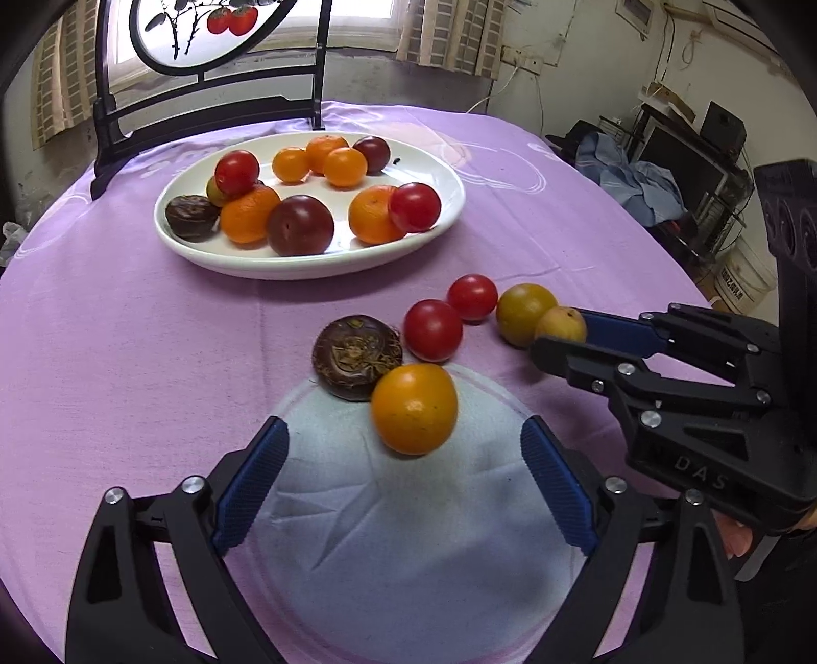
Tearing strips off a print of this image starting at its top, which of the dark wrinkled fruit located at x=191, y=215 or the dark brown rough fruit located at x=356, y=351 is torn away first?
Answer: the dark wrinkled fruit
In a mirror-image copy of the picture, is the round orange fruit located at x=415, y=406 farther right than the dark wrinkled fruit located at x=191, y=215?
Answer: no
Would the centre of the photo get closer to the white plate located at x=265, y=148 if the white plate located at x=265, y=148 were nudged slightly leftward?
Answer: no
As the camera sees it, on which side, left or right, is the dark wrinkled fruit located at x=191, y=215 free to be touched without a sideways swipe also catching the dark brown rough fruit located at x=356, y=351?
Answer: left
